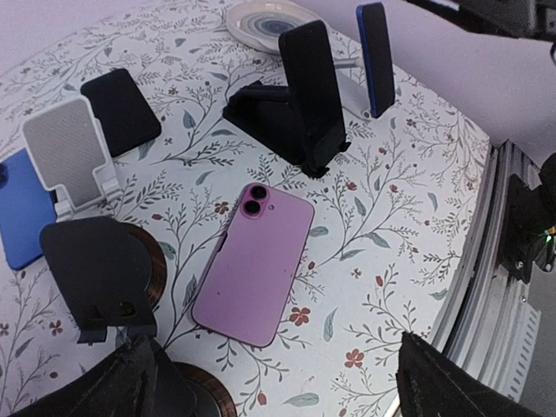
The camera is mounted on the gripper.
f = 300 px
shallower of the point at (474,62) and the blue phone at (22,208): the blue phone at (22,208)
the upright black phone stand at (308,87) or the white stand at (69,152) farther away: the upright black phone stand
depth reading for the pink phone at (255,266): 9.8 inches
the point at (512,92) depth: 15.8 inches
spatial distance the blue phone at (22,208) to the white stand at (69,152): 4.1 inches
which nearer the point at (507,162) or the point at (517,238): the point at (517,238)
